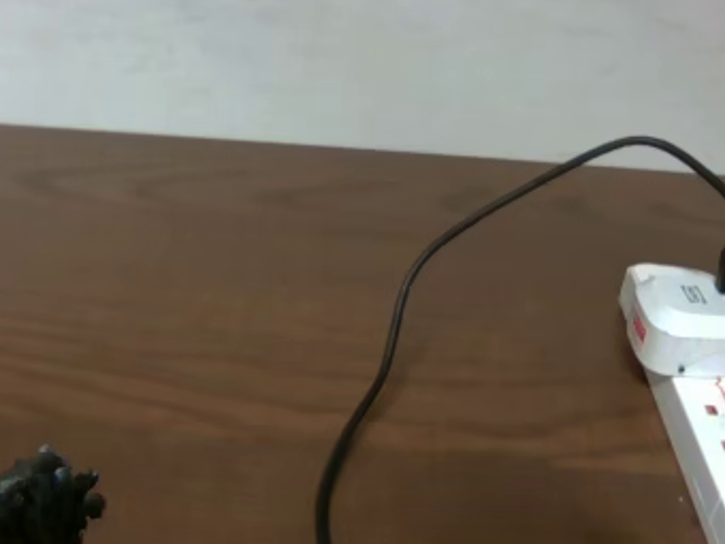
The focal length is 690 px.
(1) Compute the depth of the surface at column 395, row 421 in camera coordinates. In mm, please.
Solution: 336 mm.
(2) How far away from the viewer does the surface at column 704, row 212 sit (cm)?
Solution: 52.6 cm.
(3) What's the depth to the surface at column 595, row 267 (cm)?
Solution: 45.4 cm.
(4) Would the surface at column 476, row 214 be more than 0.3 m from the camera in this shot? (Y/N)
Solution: Y.
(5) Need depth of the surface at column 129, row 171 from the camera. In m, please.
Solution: 0.572 m.
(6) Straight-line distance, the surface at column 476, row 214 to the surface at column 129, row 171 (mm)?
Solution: 287 mm.
